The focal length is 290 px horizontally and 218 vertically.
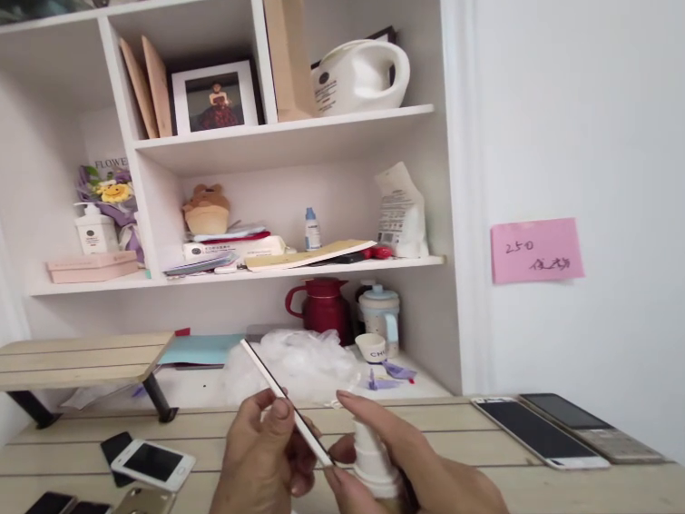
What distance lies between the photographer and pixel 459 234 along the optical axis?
1.981ft

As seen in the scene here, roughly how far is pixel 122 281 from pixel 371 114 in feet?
2.123

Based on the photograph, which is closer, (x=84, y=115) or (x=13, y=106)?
(x=13, y=106)

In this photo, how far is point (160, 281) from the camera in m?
0.491

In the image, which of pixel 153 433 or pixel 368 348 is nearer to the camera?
pixel 153 433

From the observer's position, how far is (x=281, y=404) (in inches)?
9.20

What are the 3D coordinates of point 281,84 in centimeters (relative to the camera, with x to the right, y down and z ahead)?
(-10.3, -41.2, 50.0)

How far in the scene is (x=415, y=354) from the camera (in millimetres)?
870

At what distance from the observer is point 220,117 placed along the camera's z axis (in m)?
0.545

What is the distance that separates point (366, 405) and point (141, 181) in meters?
0.549

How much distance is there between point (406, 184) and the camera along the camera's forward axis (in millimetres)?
612

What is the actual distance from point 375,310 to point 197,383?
50.6 centimetres

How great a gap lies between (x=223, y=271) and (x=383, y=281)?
0.516 meters

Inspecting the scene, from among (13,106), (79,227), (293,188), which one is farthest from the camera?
(293,188)

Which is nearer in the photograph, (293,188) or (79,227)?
(79,227)

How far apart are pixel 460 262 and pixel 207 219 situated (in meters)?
0.565

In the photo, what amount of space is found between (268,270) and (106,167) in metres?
0.687

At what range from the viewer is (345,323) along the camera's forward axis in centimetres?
87.7

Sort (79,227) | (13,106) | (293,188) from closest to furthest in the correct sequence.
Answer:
(13,106)
(79,227)
(293,188)

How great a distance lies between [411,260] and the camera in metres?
0.639

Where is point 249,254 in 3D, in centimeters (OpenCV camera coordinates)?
(-23.2, -0.8, 71.7)

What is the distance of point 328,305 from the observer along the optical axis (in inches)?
33.65

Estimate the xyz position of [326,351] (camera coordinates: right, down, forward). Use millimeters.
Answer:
(-40, 296, 719)
